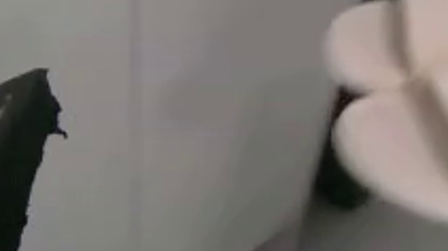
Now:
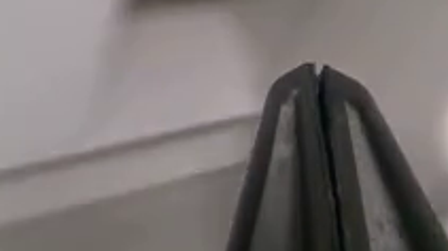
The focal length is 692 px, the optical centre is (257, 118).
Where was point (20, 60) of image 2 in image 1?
[77, 229]
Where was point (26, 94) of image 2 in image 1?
out of view
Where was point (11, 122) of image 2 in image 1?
out of view
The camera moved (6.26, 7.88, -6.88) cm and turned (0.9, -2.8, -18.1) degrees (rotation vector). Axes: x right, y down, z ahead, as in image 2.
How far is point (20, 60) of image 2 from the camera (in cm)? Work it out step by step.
In image 1: (77, 229)
Lens distortion: small
Corrected for the turn = (77, 229) rotated by (-0.9, 2.8, 18.1) degrees = (85, 183)
Parallax in y = 183 - 60 = 123 px
Pixels from centre = 183 - 118 = 65 px
Depth = (focal length · move down - pixels from centre · move ahead) / parallax = (692 · 7.88 - 65 · (-6.88)) / 123 = (5452.96 - (-447.2)) / 123 = 5900.16 / 123 = 48.0 cm
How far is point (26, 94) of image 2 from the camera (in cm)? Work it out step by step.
In image 1: out of view, so can't triangulate
Depth ≈ 51.1 cm
